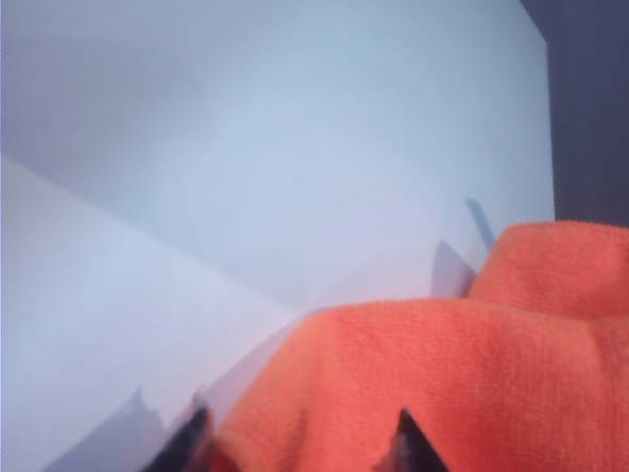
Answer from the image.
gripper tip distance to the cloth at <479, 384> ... 7.9 centimeters.
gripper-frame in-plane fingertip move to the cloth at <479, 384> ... 5.0 centimeters to the right, 3.7 centimeters down.
